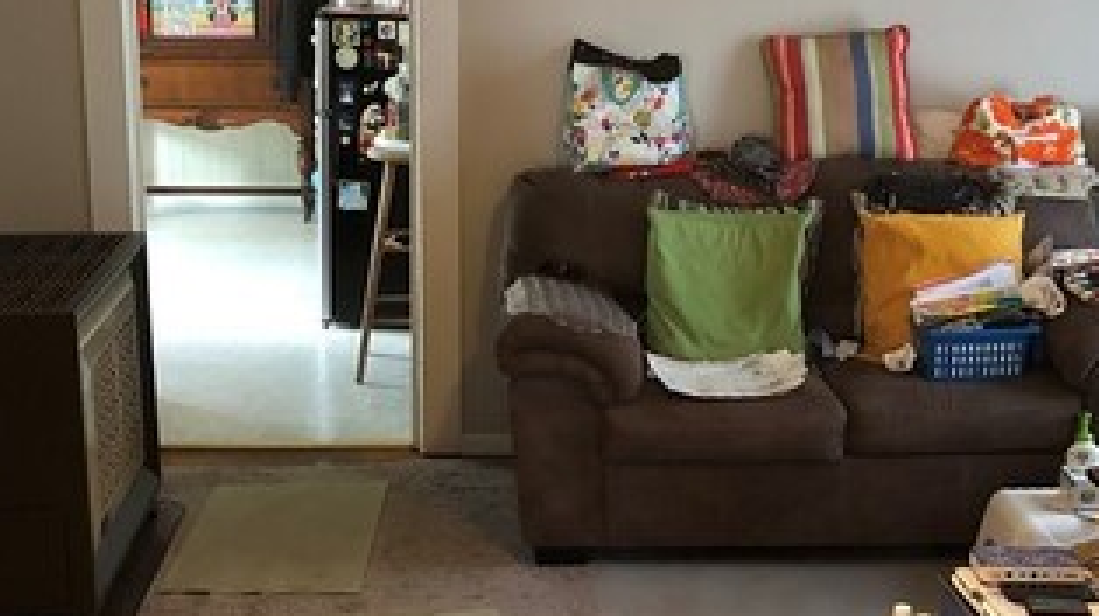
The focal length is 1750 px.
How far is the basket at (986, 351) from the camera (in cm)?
425.4
